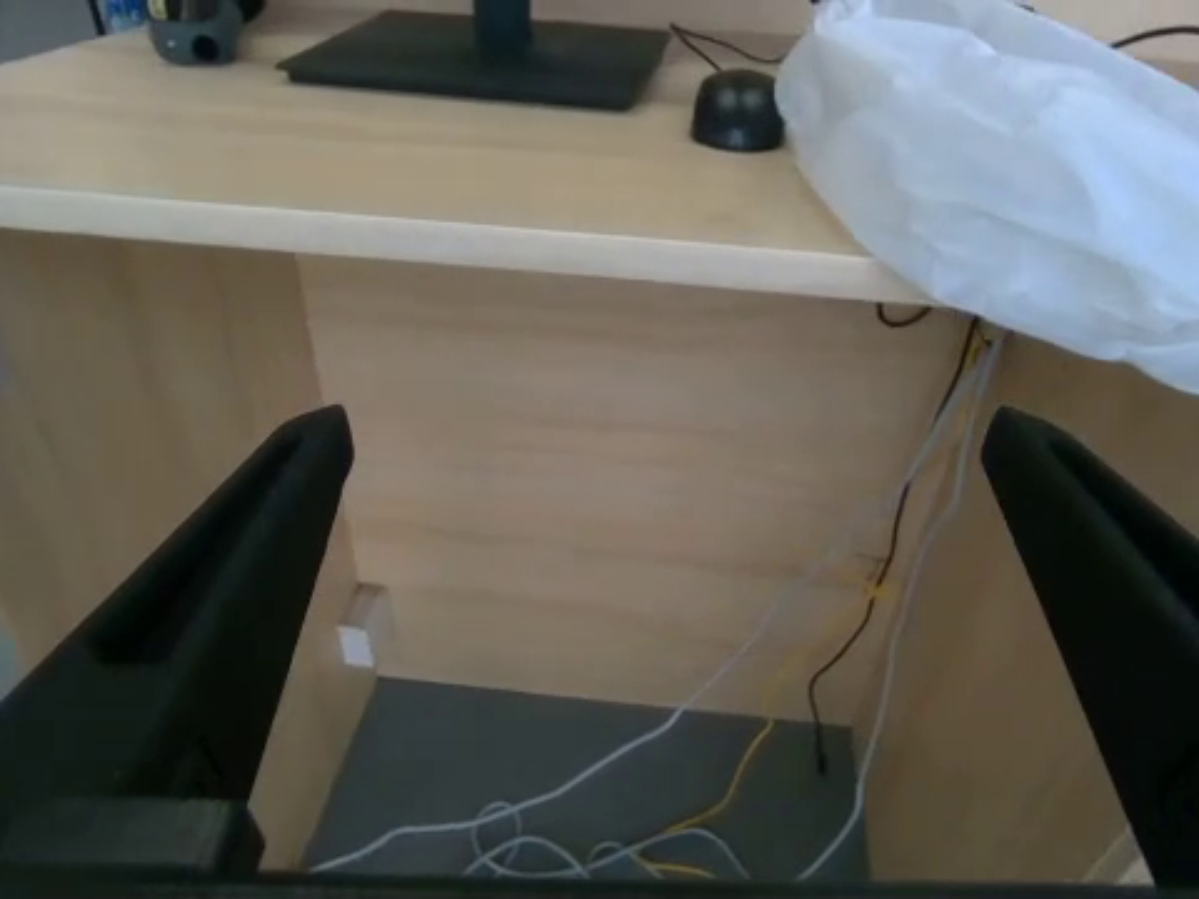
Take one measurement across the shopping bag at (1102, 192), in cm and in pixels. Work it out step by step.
Actual span ≈ 9.7 cm
Edges: (1048, 340), (1148, 68)
Span in pixels = sqrt((1148 - 1048)^2 + (340 - 68)^2) = 290 px
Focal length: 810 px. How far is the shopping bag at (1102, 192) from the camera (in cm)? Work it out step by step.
Distance = focal length * actual span / span in pixels = 810 * 9.7 / 290 = 27.1 cm
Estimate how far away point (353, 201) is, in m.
0.350
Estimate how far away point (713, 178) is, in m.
0.391
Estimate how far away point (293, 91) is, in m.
0.494
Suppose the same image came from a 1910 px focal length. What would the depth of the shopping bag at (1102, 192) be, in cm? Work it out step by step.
Distance = focal length * actual span / span in pixels = 1910 * 9.7 / 290 = 63.9 cm
